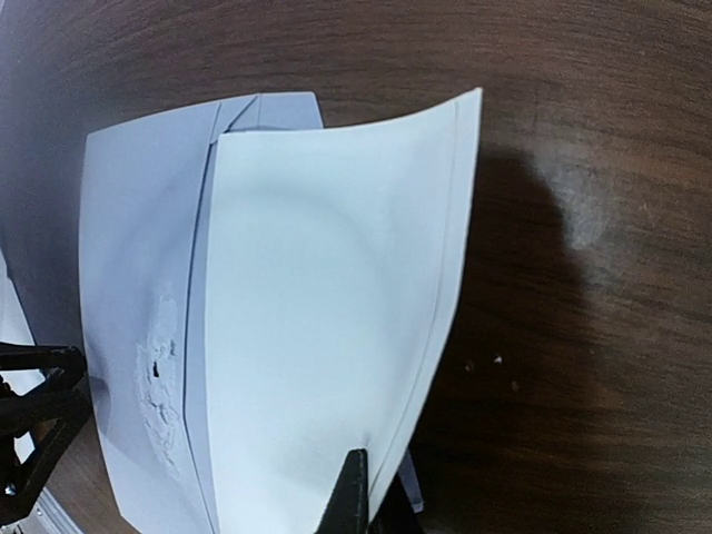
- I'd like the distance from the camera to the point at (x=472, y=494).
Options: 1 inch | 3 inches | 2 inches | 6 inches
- 3 inches
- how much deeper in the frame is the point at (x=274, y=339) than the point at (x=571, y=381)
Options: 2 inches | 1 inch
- 1 inch
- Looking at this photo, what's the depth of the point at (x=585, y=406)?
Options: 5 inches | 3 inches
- 3 inches
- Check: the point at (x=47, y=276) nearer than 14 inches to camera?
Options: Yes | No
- Yes
